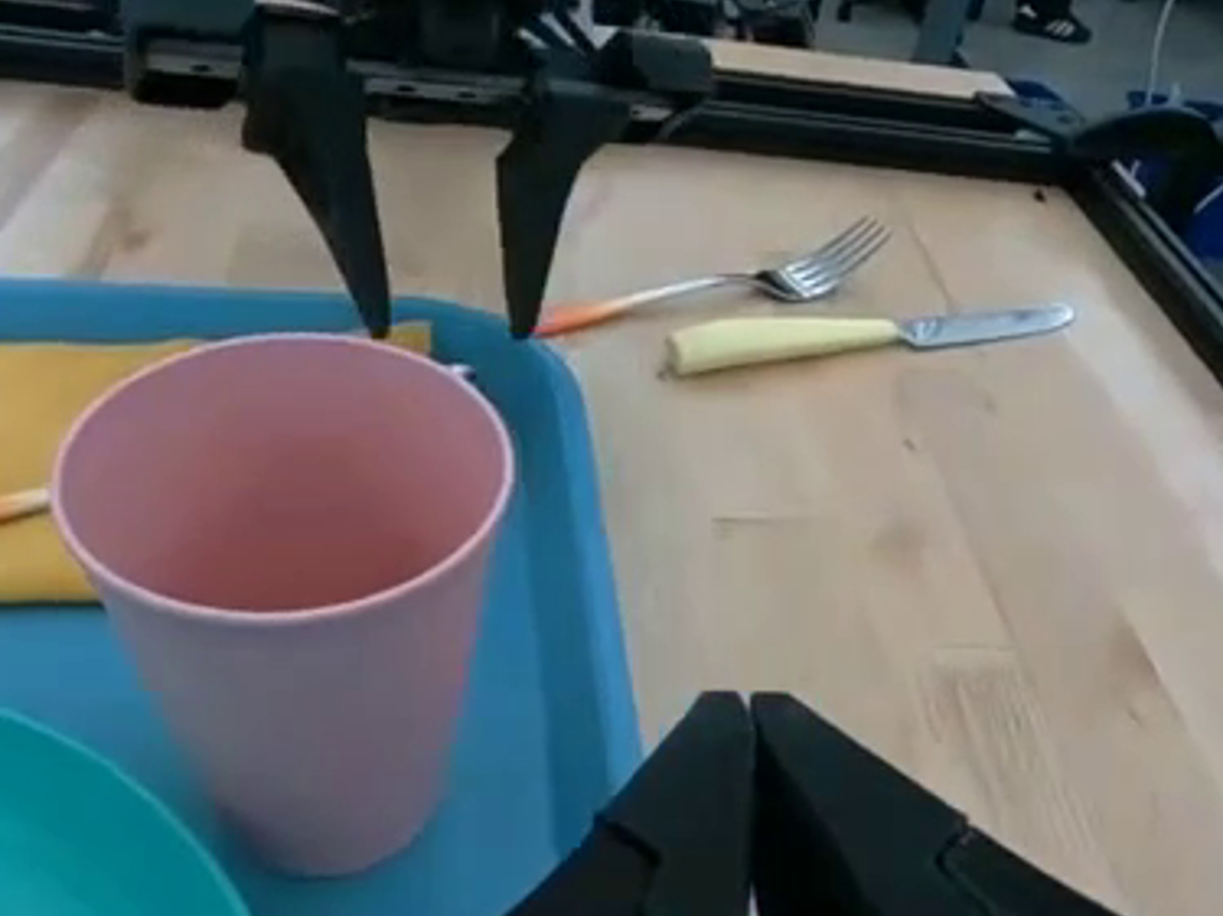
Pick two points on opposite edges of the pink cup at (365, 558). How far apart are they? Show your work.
Actual size: about 7.8 cm
Edges: (145, 679), (511, 479)
Size in the image = sqrt((511 - 145)^2 + (679 - 479)^2) = 417 px
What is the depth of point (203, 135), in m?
0.534
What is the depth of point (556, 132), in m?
0.334
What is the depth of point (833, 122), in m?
0.612
